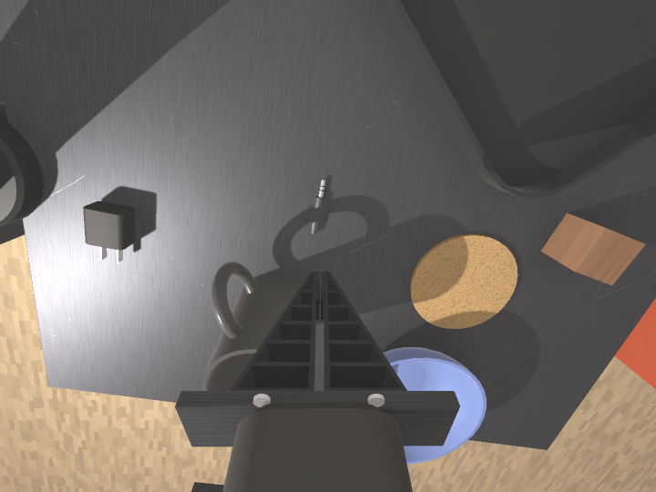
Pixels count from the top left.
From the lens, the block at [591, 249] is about 234 mm away.
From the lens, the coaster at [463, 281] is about 281 mm away.
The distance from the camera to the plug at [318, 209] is 248 mm.
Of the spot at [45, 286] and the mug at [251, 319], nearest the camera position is the mug at [251, 319].
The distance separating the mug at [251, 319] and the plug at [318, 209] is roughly 97 mm.
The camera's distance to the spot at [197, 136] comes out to 231 mm.
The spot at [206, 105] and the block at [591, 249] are 303 mm apart.
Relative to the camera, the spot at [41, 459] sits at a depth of 1443 mm.
